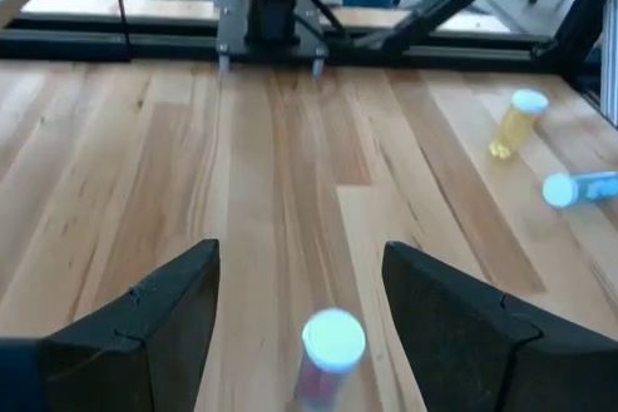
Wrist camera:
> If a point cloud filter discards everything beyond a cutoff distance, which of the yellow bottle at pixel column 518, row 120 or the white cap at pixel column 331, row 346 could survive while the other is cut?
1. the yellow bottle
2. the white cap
2.
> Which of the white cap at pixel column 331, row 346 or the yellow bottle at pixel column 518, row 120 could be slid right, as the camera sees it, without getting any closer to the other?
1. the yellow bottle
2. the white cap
1.
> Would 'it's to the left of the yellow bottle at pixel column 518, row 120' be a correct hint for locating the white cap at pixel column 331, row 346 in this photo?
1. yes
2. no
1.
